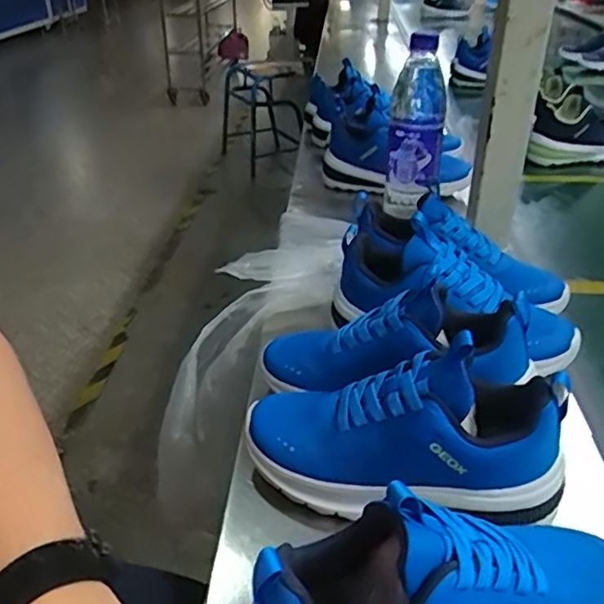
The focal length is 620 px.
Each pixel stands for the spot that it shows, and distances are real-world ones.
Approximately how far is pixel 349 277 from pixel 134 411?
122.7 cm

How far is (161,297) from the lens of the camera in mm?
2066

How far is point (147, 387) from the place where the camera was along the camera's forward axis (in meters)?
1.681

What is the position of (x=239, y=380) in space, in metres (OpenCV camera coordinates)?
(-0.063, 0.080, 0.623)

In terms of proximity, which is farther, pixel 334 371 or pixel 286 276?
pixel 286 276

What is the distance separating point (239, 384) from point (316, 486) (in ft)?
0.770

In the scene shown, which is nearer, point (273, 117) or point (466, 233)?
point (466, 233)

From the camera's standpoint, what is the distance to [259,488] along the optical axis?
1.403 ft

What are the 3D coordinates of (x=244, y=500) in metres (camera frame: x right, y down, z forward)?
(-0.040, 0.138, 0.430)

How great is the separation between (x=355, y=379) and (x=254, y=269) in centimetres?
26.9

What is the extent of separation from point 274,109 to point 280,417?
2.557 metres

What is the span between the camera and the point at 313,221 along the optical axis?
78.0cm

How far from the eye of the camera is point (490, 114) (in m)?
0.573

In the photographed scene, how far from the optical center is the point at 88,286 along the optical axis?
2077 mm

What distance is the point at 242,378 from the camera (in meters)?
0.623

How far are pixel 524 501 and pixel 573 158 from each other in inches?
34.15

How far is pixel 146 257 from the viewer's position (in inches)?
89.33

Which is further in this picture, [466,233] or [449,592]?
[466,233]

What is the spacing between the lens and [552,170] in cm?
105.8

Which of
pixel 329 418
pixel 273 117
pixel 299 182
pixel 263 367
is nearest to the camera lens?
pixel 329 418

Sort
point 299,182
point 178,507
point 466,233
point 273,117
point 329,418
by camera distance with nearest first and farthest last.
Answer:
point 329,418
point 466,233
point 178,507
point 299,182
point 273,117

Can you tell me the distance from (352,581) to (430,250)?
0.288 metres

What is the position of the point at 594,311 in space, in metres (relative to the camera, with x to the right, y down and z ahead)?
(0.359, 0.012, 0.757)
